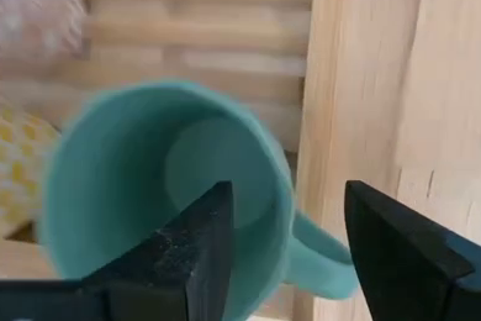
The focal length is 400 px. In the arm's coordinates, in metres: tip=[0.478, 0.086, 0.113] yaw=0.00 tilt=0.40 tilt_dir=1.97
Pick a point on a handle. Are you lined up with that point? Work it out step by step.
Handle: at (321, 272)
Spot straight below the gripper: (297, 186)
Gap right in the image ≈ 0.007 m
Gap up in the image ≈ -0.031 m
Image right, in the arm's axes = (cos(yaw), sin(yaw)) = (cos(0.00), sin(0.00)) = (1.000, 0.000)
Image up, in the arm's axes = (-sin(yaw), cos(yaw)) = (0.000, 1.000)
Move = gap right × image right + gap up × image up = 0.007 × (1.000, 0.000) + (-0.031) × (0.000, 1.000) = (0.007, -0.031) m
New position = tip + move = (0.478, 0.086) + (0.007, -0.031) = (0.485, 0.055) m
Length of the move = √(0.007² + (-0.031)²) = 0.032 m
Lined up (within 0.02 m)? 0.032 ≥ 0.02, so no
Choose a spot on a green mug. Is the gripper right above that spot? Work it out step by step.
Green mug: at (164, 138)
Spot straight below the gripper: (297, 186)
Gap right in the image ≈ -0.071 m
Gap up in the image ≈ 0.013 m
Image right, in the arm's axes = (cos(yaw), sin(yaw)) = (cos(0.00), sin(0.00)) = (1.000, 0.000)
Image up, in the arm's axes = (-sin(yaw), cos(yaw)) = (0.000, 1.000)
Move = gap right × image right + gap up × image up = -0.071 × (1.000, 0.000) + 0.013 × (0.000, 1.000) = (-0.071, 0.013) m
New position = tip + move = (0.478, 0.086) + (-0.071, 0.013) = (0.407, 0.099) m
Length of the move = √((-0.071)² + 0.013²) = 0.072 m
Lined up (within 0.02 m)? 0.072 ≥ 0.02, so no
